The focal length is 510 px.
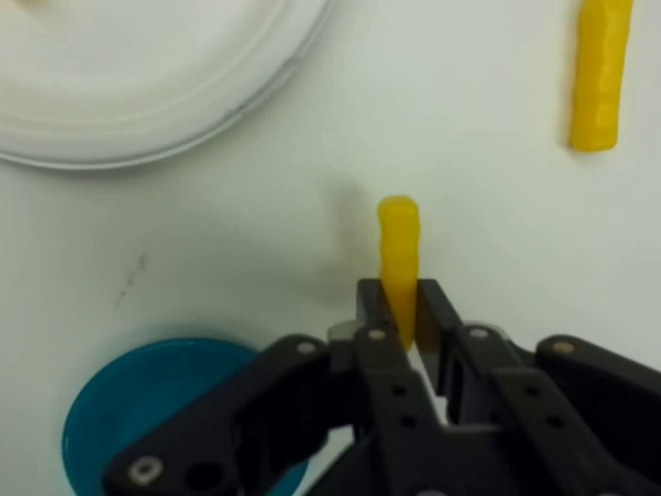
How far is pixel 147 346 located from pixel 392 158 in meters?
0.115

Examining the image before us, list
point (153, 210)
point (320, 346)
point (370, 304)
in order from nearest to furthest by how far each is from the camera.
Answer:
point (320, 346)
point (370, 304)
point (153, 210)

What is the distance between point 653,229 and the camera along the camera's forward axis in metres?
0.209

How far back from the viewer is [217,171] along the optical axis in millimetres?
178

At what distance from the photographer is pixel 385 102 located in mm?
178

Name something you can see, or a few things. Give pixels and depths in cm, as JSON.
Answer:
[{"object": "yellow fry", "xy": [400, 241], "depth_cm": 16.2}]

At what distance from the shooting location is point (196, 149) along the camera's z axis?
0.175 meters

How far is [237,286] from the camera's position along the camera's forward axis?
0.194m

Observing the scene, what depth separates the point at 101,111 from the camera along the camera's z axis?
15.5 cm

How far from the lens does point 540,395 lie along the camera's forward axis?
0.323ft

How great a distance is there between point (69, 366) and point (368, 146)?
144 mm

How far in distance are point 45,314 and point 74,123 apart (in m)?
0.078

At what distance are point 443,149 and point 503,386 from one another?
0.351ft

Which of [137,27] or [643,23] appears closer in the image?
[137,27]

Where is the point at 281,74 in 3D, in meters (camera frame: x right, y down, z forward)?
(-0.015, -0.053, 0.154)

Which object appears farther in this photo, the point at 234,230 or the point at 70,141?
the point at 234,230

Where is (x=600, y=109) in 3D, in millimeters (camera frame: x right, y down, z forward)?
(91, -47, 177)

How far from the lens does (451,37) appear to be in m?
0.174
